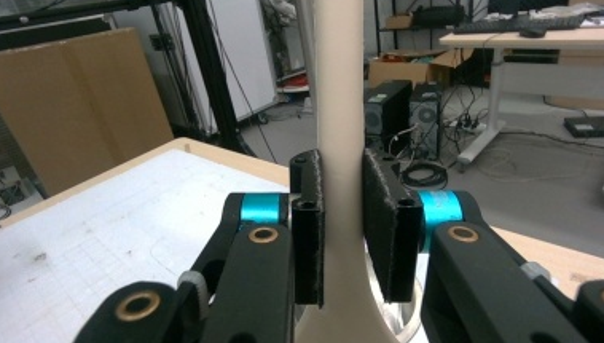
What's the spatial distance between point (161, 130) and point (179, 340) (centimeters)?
approximately 232.8 cm
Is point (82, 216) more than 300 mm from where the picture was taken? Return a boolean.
true
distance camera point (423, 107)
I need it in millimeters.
approximately 1745 mm
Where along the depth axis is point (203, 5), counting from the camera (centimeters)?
approximately 149.5 cm
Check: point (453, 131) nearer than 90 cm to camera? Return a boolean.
false
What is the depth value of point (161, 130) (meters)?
approximately 2.195 m
